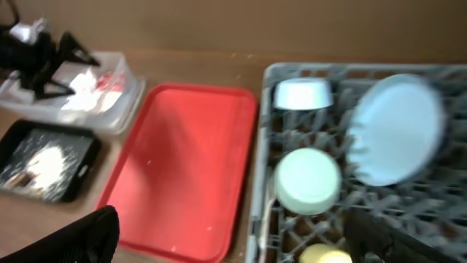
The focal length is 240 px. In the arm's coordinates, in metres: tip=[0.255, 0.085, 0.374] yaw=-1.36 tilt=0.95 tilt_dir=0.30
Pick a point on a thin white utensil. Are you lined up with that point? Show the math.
Thin white utensil: pixel (265, 221)
Where the gripper would land if lowered vertically: (255, 251)
Offset right in the picture: about 0.018 m
Offset up in the picture: about 0.046 m
Picture right, in the arm's axes = (cos(yaw), sin(yaw)) = (cos(-1.36), sin(-1.36)) = (0.209, -0.978)
Picture up, in the arm's axes = (-sin(yaw), cos(yaw)) = (0.978, 0.209)
Move = offset right * picture right + offset up * picture up = 0.018 * (0.209, -0.978) + 0.046 * (0.978, 0.209) = (0.049, -0.008) m
New position = tip + move = (0.255, 0.085) + (0.049, -0.008) = (0.304, 0.077) m
Distance to move = sqrt(0.049^2 + (-0.008)^2) = 0.050 m
Lined up (within 0.02 m)? 0.050 >= 0.02, so no
